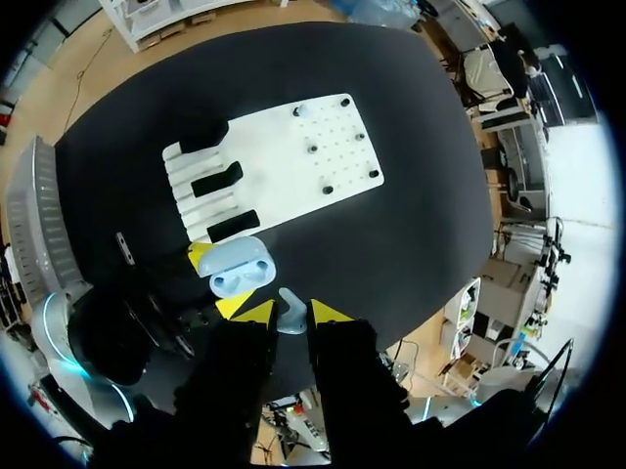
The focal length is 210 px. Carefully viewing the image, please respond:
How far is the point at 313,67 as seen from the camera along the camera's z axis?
264 mm

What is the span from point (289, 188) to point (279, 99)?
0.137 m

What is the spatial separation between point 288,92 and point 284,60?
0.070m

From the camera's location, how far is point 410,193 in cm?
32.2

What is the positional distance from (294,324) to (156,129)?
0.311 meters

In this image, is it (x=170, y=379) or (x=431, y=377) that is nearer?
(x=170, y=379)

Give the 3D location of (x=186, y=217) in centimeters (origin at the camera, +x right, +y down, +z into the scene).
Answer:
(-15.0, -1.4, 24.4)

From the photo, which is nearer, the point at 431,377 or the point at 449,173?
the point at 449,173

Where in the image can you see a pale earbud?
(290,311)

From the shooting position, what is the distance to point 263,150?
258 millimetres

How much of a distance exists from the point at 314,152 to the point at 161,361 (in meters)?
0.434

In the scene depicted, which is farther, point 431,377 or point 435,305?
point 431,377

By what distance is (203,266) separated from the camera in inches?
4.85

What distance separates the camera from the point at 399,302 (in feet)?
1.117

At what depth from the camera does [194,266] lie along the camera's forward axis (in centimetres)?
13.6

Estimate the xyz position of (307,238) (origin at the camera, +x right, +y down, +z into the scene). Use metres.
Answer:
(0.010, 0.015, 0.289)

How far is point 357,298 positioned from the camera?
0.318m

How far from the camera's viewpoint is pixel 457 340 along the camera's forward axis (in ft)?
3.636
